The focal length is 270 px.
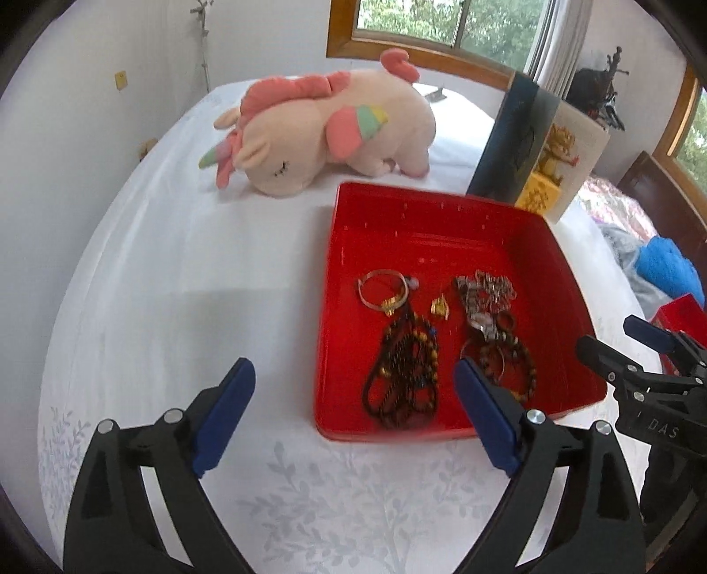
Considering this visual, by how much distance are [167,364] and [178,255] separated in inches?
5.26

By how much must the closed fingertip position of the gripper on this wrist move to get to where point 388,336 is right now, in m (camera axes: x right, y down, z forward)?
(0.030, 0.005, 0.102)

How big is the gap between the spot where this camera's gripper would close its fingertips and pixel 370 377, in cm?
9.2

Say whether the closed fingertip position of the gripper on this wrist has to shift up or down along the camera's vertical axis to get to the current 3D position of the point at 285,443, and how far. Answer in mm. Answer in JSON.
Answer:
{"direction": "down", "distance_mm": 84}

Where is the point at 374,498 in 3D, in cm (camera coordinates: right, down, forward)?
(1.6, 15.8, 16.2)

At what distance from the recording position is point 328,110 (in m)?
0.255

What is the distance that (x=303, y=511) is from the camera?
15.1 cm

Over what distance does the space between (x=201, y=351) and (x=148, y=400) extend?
77mm

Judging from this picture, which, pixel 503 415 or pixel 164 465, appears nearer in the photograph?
pixel 164 465

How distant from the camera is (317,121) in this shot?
25.3 cm

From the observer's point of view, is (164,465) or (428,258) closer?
(164,465)

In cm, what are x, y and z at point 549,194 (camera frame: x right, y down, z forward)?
(28.6, -14.1, 30.3)

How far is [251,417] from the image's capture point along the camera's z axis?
0.190m

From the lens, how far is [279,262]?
0.904ft

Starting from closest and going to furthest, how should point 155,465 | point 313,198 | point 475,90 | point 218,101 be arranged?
point 155,465, point 313,198, point 218,101, point 475,90

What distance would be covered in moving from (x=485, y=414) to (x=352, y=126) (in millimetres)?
285

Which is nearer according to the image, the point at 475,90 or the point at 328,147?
the point at 328,147

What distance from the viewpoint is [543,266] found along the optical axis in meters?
0.258

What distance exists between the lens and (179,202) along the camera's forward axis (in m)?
0.324

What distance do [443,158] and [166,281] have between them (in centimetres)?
47.9

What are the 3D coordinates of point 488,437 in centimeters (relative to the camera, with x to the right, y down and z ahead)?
(4.6, 5.0, 7.5)

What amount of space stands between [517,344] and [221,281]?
308 mm

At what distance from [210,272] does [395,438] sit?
0.240 metres

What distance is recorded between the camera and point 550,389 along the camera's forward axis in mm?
215

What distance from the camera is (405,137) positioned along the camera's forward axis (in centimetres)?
31.0

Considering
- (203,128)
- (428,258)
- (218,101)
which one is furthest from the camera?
(218,101)

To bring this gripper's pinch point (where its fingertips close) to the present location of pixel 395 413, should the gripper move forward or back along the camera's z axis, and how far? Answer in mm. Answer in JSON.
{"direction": "forward", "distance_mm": 69}
